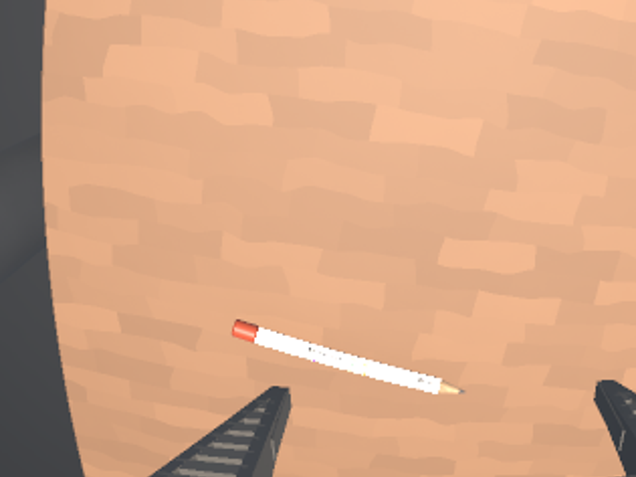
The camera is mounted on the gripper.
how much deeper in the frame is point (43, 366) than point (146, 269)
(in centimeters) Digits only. 94.9
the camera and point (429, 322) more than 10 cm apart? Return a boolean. true
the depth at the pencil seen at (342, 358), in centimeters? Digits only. 29.7
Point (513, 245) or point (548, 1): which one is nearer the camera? point (548, 1)
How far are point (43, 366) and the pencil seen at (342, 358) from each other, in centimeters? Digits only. 117.3
